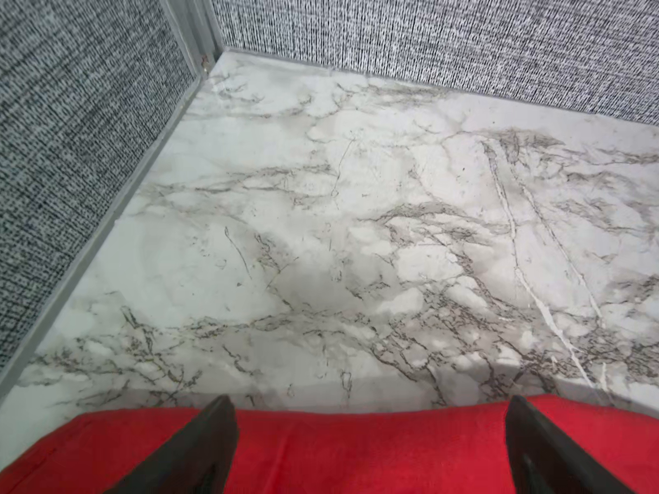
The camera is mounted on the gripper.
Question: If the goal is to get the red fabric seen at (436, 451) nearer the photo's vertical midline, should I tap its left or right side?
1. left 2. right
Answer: 2

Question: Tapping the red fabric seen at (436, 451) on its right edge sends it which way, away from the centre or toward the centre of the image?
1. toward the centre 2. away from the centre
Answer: 1

